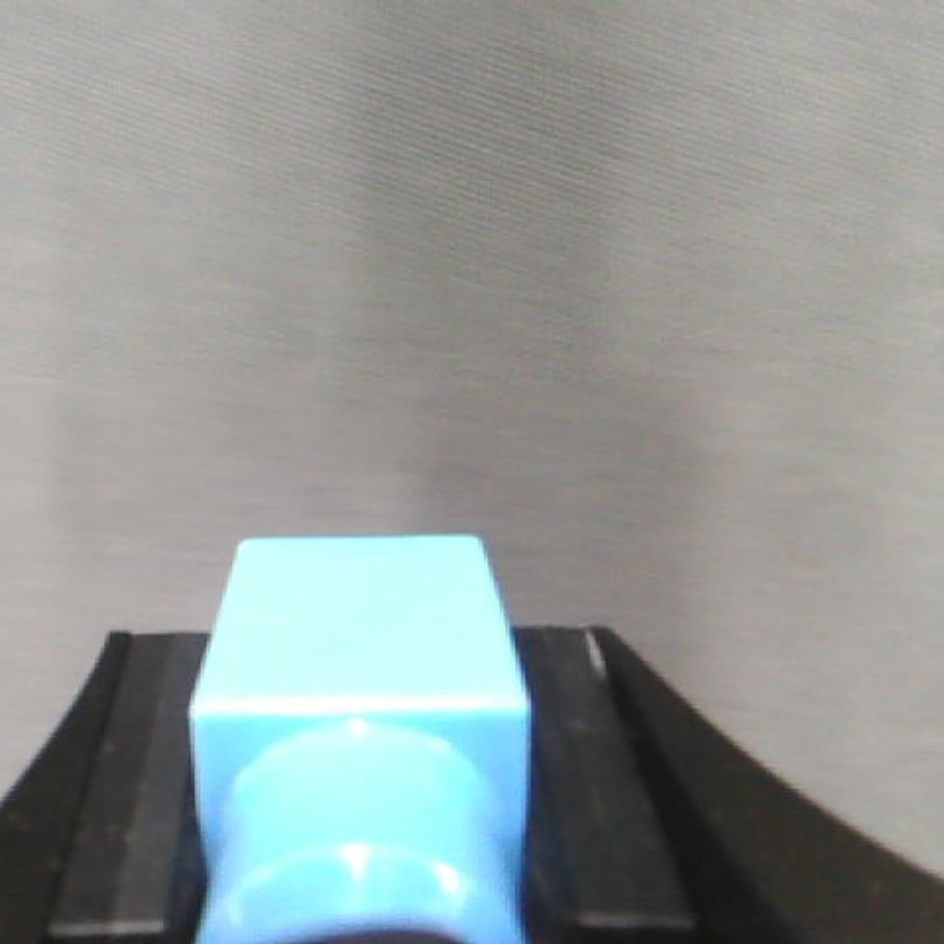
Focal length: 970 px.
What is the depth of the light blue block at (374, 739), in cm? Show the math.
Actual size: about 2.8 cm
Opposite edges: (193, 739), (528, 739)
Size in pixels = 528 - 193 = 335 px
Depth = focal length * actual size / size in pixels = 970 * 2.8 / 335 = 8.1 cm
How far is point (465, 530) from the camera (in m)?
0.209
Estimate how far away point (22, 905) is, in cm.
7.2
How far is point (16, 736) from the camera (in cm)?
22.4
